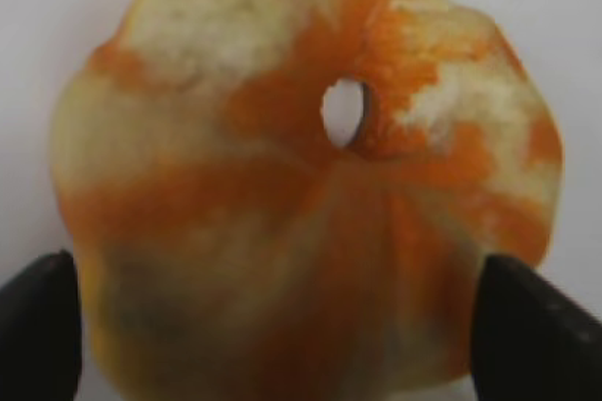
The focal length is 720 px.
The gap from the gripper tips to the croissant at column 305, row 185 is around 24mm.
